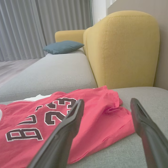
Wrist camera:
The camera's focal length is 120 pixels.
<question>How far do you reckon the spot at pixel (69, 10) is from the yellow upholstered armrest at (121, 46)?</question>
<answer>134.4 inches</answer>
<question>What's the range from the camera to the yellow upholstered armrest at (121, 46)?</question>
<answer>20.0 inches</answer>
<question>Compute the depth of the spot at pixel (106, 158) in camera coordinates.</question>
<answer>7.7 inches</answer>
<question>Looking at this photo, is the spot at pixel (69, 10) farther from the camera than the spot at pixel (125, 38)? Answer yes or no.</question>
<answer>yes</answer>
<question>How far off is the spot at pixel (38, 73) from whoever took this picture?</question>
<answer>31.5 inches</answer>
<question>Depth to the spot at pixel (36, 48), please.</question>
<answer>144.1 inches</answer>
<question>For the spot at pixel (96, 119) and the spot at pixel (3, 106), which is farther from the camera?</question>
<answer>the spot at pixel (3, 106)</answer>
